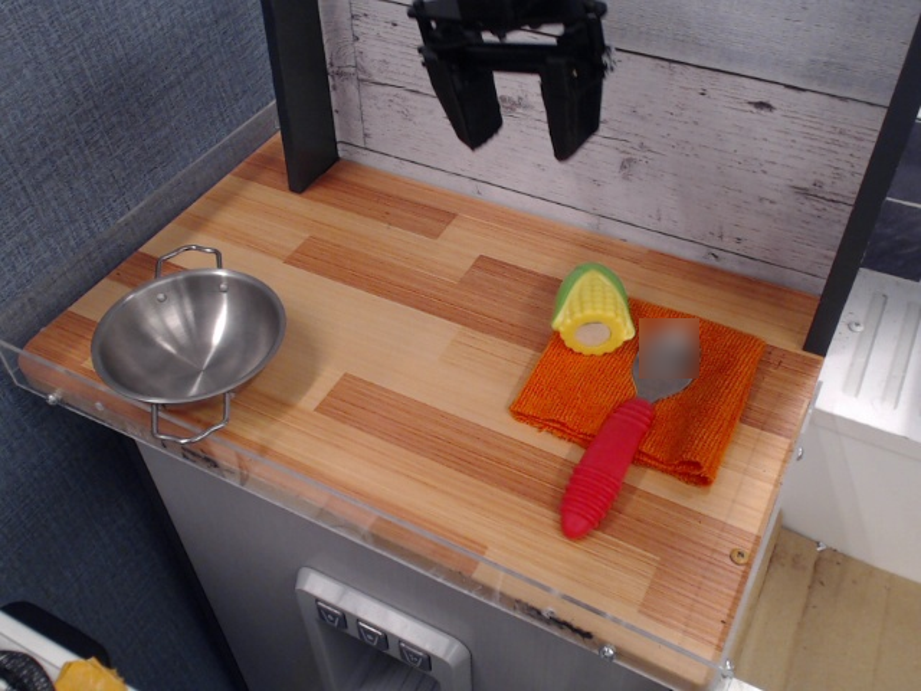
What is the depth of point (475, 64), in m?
0.403
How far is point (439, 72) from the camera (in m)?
0.407
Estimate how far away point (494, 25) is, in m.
0.370
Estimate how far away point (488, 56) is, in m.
0.395
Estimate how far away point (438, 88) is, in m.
0.415
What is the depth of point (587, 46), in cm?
36.1
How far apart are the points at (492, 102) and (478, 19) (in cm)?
6.3
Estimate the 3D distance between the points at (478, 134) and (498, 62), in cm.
4.5
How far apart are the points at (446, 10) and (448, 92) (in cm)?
3.7
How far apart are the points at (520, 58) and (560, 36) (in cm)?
2.4
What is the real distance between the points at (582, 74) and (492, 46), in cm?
4.9
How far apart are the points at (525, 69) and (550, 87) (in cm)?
2.1
